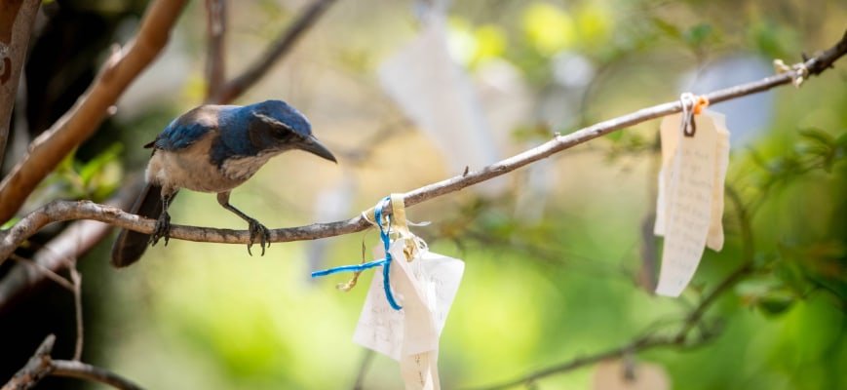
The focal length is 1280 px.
The blue string at (373,263) has a depth from the camera of 79 cm.
The small hanging tag at (689,195) has a depth from the camera of 87 cm.
Comparing pixel (35,317) and the bird at (212,164), the smaller distance from the camera belongs to the bird at (212,164).
As the crow flies, the bird at (212,164) to the blue string at (373,263) is 21 cm.
The straight-line distance between pixel (673,283) and the small hanging tag at (689,195) is 6 cm.
Measured from the camera, pixel (673,283) is 85 cm away.
Between pixel (18,19) and pixel (97,273), the object deeper in the scene is pixel (97,273).
